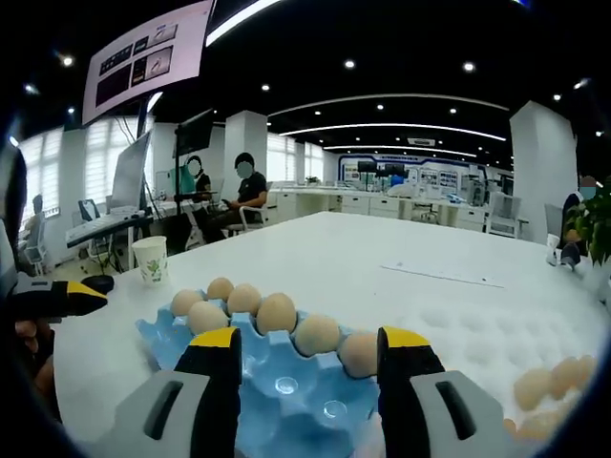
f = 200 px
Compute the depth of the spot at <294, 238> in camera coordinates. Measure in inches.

24 inches from the camera.

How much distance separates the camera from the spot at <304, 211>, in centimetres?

Close to 346 centimetres.

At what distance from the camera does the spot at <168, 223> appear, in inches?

Estimated at 62 inches.

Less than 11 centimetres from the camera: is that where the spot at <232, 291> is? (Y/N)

N

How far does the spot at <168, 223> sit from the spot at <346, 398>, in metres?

Roughly 2.03 metres.

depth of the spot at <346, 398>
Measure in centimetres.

I'd estimate 11 centimetres.

